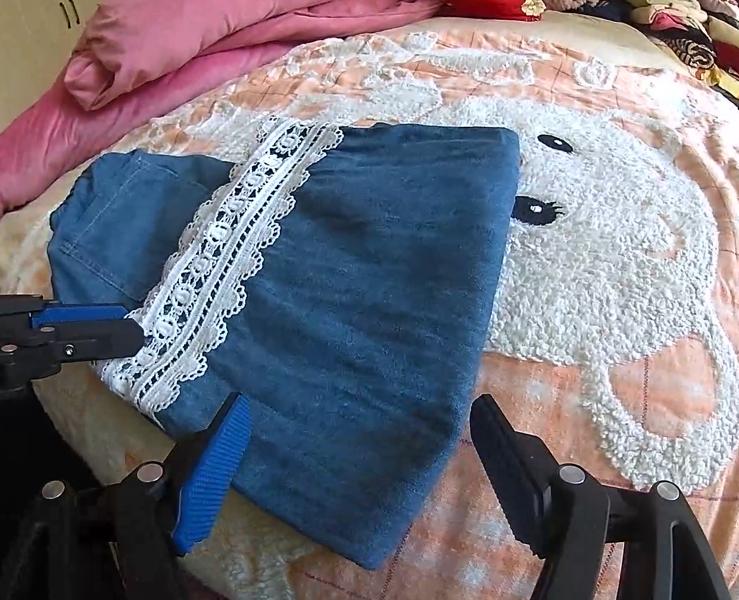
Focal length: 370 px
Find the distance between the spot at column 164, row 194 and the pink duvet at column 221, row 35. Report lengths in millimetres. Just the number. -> 455
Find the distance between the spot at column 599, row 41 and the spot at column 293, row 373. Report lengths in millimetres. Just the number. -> 1011
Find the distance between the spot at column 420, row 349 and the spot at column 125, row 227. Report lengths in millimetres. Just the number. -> 223
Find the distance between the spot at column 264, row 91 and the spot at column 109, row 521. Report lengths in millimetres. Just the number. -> 452
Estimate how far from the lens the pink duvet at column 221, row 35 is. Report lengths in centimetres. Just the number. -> 47.3
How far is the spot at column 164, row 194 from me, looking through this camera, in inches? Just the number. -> 9.5
